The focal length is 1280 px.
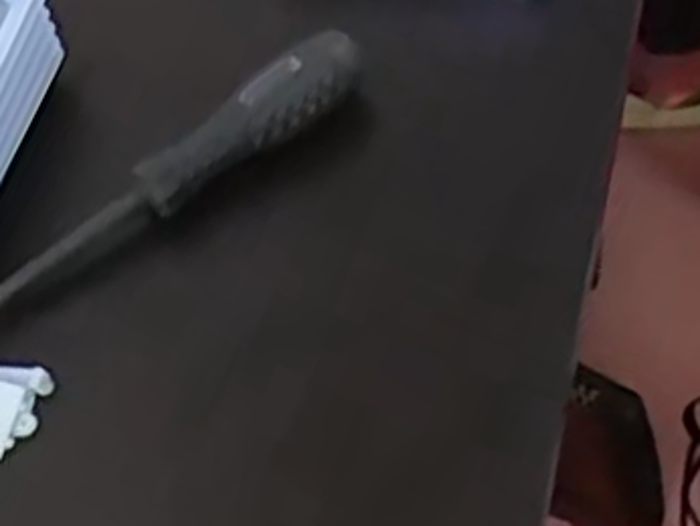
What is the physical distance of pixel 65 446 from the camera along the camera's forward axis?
341 millimetres

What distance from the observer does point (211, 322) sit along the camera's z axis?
359mm

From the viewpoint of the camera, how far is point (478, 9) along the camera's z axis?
43.3cm

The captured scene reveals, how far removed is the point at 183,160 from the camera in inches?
14.69

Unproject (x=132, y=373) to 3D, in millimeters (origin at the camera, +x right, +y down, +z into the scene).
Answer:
(-59, 30, 352)

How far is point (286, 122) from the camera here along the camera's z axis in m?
0.38

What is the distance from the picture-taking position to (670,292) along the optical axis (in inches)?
56.83

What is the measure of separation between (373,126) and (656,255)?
1.06 meters

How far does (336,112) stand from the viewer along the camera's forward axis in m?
0.39

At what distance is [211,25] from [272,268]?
113mm

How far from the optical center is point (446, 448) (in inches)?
12.37

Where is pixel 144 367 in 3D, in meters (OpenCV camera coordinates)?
(-0.056, 0.028, 0.353)

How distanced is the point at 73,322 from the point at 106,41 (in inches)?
4.71

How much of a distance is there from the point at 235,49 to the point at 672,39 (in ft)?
2.97

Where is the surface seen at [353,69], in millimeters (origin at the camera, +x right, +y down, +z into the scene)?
(1, -59, 388)

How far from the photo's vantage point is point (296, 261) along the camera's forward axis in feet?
1.22
